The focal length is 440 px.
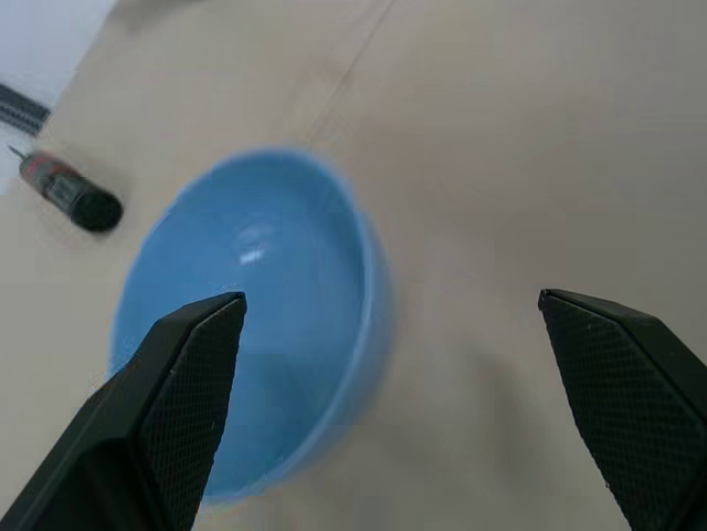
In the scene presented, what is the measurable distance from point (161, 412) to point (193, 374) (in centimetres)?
1.1

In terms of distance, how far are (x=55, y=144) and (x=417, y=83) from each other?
509 mm

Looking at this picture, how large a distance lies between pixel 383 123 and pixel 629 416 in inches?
7.94

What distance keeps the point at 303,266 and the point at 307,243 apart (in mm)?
12

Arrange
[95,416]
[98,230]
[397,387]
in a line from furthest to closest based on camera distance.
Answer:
[98,230]
[397,387]
[95,416]

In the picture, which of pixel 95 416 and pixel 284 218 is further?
pixel 284 218

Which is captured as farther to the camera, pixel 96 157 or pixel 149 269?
pixel 96 157

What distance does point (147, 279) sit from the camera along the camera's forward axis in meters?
0.22

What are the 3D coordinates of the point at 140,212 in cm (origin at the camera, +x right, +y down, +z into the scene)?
(-17.8, -4.7, 36.3)

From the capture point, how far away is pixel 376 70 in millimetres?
260

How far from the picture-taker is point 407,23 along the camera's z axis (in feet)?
0.85

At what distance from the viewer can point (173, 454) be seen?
65 millimetres

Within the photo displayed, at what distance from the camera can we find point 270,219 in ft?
0.77

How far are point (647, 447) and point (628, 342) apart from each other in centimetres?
1.6

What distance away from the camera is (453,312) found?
0.574 feet

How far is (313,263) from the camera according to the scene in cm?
21.6

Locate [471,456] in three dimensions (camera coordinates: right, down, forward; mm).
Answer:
(39, 63, 147)

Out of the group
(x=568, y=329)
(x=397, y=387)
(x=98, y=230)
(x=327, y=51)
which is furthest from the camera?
(x=98, y=230)

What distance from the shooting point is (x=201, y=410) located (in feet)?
0.24

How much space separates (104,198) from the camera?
1.216 ft

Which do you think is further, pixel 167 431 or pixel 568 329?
pixel 568 329

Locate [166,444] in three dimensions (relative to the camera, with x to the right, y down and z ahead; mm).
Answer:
(-27, 25, 63)

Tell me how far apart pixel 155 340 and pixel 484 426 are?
11.6cm
